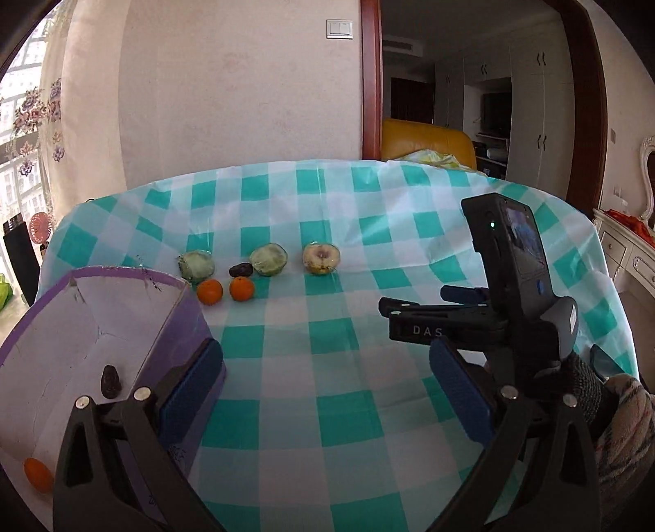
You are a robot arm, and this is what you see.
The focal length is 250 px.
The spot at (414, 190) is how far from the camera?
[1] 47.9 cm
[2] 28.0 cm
1
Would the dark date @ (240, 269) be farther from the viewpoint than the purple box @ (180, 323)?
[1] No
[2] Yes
2
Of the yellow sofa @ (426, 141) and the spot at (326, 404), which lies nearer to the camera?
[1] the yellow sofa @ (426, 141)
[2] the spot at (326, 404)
2
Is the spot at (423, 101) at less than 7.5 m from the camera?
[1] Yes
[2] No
1
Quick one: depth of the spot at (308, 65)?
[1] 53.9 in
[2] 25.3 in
2
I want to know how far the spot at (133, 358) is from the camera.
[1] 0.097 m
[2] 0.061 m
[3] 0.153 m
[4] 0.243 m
4
